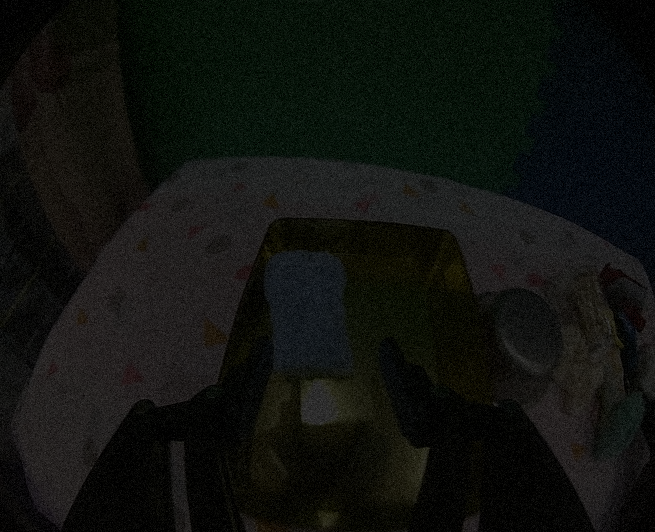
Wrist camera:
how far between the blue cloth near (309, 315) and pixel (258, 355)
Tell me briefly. Estimated: 8.2 cm.
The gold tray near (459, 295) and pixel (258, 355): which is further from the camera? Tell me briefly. The gold tray near (459, 295).
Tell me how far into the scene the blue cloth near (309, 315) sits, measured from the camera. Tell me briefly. About 18.1 cm.
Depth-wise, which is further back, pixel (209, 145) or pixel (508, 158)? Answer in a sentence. Pixel (209, 145) is the farther one.
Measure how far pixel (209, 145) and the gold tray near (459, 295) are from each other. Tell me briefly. Close to 49.4 cm.
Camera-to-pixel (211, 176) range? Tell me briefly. 37.8 cm.
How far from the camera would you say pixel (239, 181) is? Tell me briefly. About 35.9 cm from the camera.
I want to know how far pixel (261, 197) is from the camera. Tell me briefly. Depth: 33.0 cm.
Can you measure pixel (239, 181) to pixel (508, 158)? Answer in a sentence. I get 44.2 cm.
